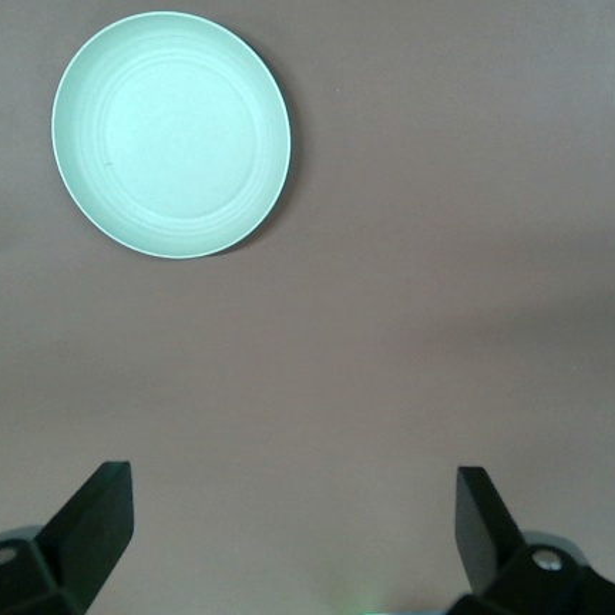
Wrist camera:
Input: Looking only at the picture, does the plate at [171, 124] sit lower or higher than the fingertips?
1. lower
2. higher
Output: 2
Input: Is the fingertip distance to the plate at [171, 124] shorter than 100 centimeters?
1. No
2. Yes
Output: 2
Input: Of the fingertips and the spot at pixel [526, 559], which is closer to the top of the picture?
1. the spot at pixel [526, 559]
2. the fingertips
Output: 2
